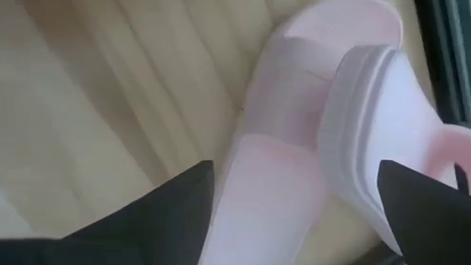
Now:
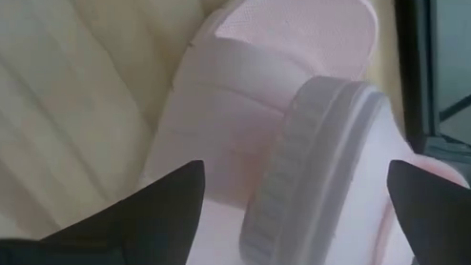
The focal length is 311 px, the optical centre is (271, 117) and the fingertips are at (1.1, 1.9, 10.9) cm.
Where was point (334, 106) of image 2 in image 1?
[366, 61]
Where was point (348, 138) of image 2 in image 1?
[376, 78]
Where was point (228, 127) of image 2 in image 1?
[298, 98]
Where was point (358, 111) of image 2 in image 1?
[382, 60]
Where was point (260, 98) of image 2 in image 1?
[320, 76]
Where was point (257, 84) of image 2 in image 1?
[317, 66]
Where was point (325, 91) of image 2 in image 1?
[361, 53]
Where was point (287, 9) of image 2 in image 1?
[332, 17]
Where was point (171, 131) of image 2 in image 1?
[254, 108]
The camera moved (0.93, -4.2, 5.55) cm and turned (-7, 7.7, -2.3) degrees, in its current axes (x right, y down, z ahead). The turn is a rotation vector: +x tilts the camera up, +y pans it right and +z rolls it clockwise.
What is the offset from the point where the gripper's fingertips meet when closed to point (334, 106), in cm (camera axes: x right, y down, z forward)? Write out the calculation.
Match in image 1: (366, 61)
Lens distortion: small
Without the rotation = (366, 61) rotated by (7, -7.7, 2.3) degrees = (327, 26)
Parallax in y = 26 - 106 = -80 px
Pixels from centre = 26 - 117 = -91 px
Depth = (focal length * move down - pixels from centre * move ahead) / parallax = (311 * (-4.2) - (-91) * 5.55) / (-80) = (-1306.2 - (-505.05)) / (-80) = -801.15 / (-80) = 10.0 cm
Right of the camera = (x - centre x) * depth / focal length = (334 - 271) * 10.0 / 311 = 2.0 cm
Down from the camera = (y - centre y) * depth / focal length = (106 - 117) * 10.0 / 311 = -0.4 cm
Offset = (right, down, depth) - fingertips = (2.0, -0.4, 10.0) - (1.1, 1.9, 10.9) = (0.9, -2.3, -0.9) cm
Between the fingers? no
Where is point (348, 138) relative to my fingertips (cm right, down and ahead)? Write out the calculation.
Match in image 1: (376, 78)
Lens distortion: small
Without the rotation = (376, 78) rotated by (7, -7.7, 2.3) degrees = (335, 44)
Parallax in y = 44 - 138 = -94 px
Pixels from centre = 44 - 117 = -73 px
Depth = (focal length * move down - pixels from centre * move ahead) / parallax = (311 * (-4.2) - (-73) * 5.55) / (-94) = (-1306.2 - (-405.15)) / (-94) = -901.05 / (-94) = 9.6 cm
Right of the camera = (x - centre x) * depth / focal length = (348 - 271) * 9.6 / 311 = 2.4 cm
Down from the camera = (y - centre y) * depth / focal length = (138 - 117) * 9.6 / 311 = 0.6 cm
Offset = (right, down, depth) - fingertips = (2.4, 0.6, 9.6) - (1.1, 1.9, 10.9) = (1.3, -1.3, -1.3) cm
Between the fingers? maybe
